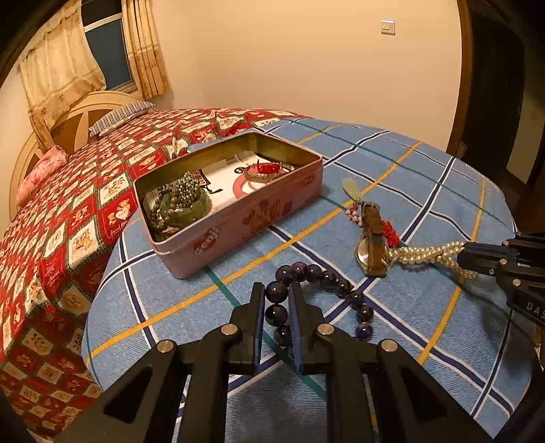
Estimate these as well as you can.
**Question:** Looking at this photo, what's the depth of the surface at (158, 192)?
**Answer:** Close to 25.6 cm.

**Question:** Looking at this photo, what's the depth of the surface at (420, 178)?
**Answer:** Close to 25.3 cm.

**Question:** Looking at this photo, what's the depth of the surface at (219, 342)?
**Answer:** Close to 6.7 cm.

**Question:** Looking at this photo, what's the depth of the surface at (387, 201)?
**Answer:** Close to 22.9 cm.

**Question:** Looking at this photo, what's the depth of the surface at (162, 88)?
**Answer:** Close to 151.7 cm.

